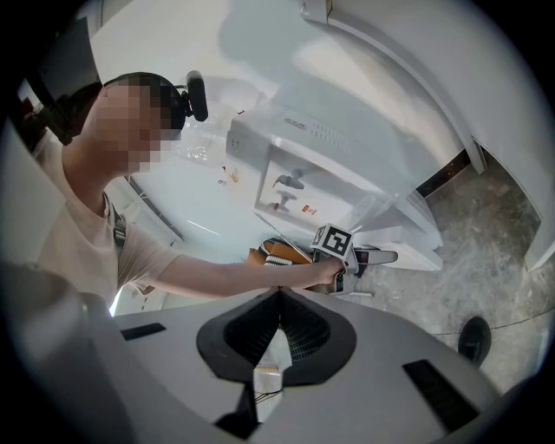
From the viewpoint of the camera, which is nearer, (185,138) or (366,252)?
(366,252)

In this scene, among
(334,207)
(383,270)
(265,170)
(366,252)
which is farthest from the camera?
(383,270)

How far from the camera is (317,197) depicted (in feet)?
1.239

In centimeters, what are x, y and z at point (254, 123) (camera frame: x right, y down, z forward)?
(-5.3, -21.0, 23.5)

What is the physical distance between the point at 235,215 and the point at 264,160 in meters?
0.988

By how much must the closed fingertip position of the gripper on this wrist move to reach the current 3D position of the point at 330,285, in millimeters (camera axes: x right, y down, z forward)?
(131, 99, 181)

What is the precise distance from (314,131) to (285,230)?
89.6 cm

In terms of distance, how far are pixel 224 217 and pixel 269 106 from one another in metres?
1.156

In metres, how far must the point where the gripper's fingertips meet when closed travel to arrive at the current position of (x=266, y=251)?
1.162

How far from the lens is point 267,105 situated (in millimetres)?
340

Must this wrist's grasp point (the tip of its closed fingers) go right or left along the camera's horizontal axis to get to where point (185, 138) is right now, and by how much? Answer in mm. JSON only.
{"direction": "left", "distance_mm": 318}

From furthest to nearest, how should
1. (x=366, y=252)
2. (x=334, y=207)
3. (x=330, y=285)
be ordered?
(x=334, y=207), (x=330, y=285), (x=366, y=252)

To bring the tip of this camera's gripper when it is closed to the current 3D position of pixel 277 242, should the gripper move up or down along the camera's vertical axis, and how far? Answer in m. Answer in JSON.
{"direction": "down", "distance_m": 0.134}

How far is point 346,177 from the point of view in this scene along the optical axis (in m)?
0.270

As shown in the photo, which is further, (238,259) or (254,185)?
(238,259)

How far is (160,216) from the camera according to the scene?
6.900ft

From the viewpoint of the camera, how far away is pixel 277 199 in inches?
16.85

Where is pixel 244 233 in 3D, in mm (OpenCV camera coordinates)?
(-407, 128, 1510)

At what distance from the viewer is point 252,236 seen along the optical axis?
1510mm

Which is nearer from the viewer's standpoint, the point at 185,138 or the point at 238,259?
the point at 185,138

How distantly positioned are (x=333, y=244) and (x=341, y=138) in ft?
1.140

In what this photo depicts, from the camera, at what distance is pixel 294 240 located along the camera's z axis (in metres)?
1.285

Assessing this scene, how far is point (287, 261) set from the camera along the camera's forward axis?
44.13 inches

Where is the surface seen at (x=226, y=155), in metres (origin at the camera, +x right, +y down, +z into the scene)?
(-0.134, -0.170, 0.298)

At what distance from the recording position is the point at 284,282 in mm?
281

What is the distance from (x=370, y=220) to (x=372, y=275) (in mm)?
528

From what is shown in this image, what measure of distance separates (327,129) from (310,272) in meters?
0.441
